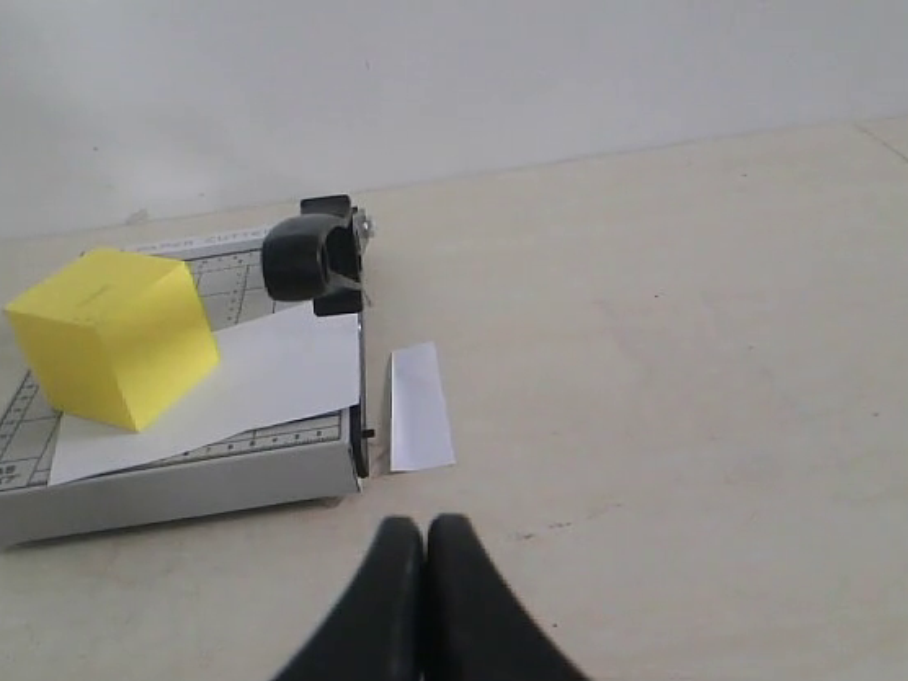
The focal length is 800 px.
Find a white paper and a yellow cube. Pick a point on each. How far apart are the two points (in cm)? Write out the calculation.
White paper: at (289, 363), depth ≈ 41.2 cm
Yellow cube: at (115, 338), depth ≈ 36.0 cm
Offset in the image plane ≈ 6.9 cm
Depth offset = 41.2 - 36.0 = 5.2 cm
Total distance = √(offset in the image plane² + depth offset²) = √(6.9² + 5.2²) = 8.6 cm
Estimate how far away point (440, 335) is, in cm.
48.1
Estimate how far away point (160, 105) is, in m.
0.625
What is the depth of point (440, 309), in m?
0.505
